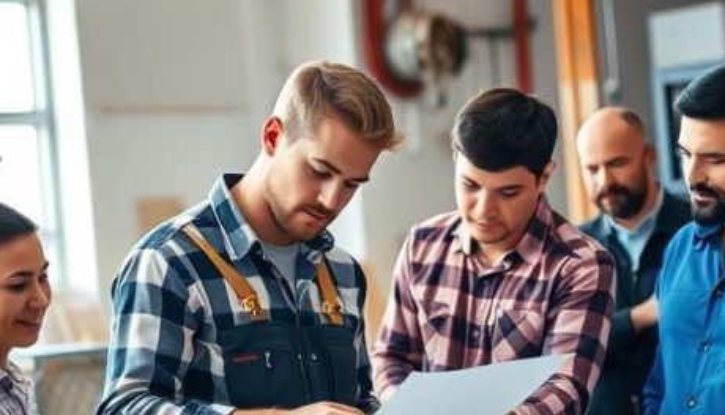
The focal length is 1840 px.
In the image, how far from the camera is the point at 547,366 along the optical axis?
287cm

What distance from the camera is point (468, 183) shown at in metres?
3.40

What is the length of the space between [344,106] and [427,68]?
5.28 metres

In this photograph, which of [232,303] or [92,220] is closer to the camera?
[232,303]

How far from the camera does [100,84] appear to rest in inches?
296

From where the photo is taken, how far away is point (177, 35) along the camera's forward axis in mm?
7847

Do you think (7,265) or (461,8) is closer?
(7,265)

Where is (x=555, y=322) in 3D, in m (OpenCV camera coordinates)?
(0.35, 0.21, 3.34)

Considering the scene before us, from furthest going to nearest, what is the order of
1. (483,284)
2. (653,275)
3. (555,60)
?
(555,60)
(653,275)
(483,284)

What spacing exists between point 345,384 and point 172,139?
16.1 ft

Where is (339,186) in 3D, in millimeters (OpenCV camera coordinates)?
(-36, -32, 2878)

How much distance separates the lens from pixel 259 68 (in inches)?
322

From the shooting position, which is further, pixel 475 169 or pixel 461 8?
pixel 461 8

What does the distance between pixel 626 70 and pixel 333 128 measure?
646 centimetres

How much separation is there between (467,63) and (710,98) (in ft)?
17.2

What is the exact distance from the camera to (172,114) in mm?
7823

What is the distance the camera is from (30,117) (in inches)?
297

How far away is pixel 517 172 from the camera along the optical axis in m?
3.34

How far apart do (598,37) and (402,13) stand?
1.03 meters

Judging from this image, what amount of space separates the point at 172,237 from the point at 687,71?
17.8 ft

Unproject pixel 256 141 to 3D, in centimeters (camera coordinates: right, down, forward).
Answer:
(-48, -30, 826)

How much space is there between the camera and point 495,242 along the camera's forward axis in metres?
3.41

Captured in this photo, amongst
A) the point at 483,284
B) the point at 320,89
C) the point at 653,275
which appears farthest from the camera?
the point at 653,275
